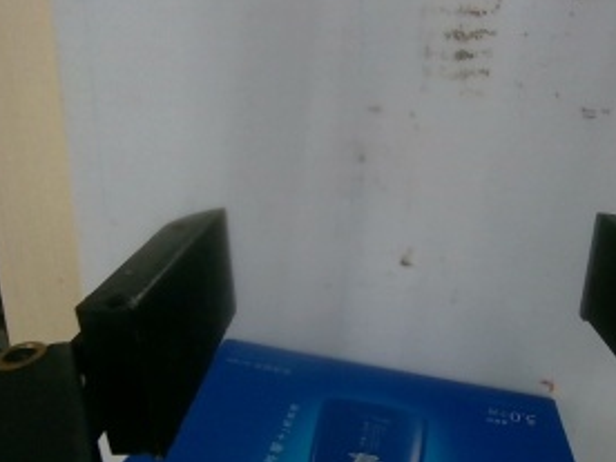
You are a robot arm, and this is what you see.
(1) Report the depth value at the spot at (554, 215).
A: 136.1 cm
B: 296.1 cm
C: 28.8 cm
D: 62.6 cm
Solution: C
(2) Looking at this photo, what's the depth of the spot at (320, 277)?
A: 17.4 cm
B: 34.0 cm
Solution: B
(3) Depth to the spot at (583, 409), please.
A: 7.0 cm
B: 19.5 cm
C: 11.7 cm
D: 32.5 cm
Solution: D
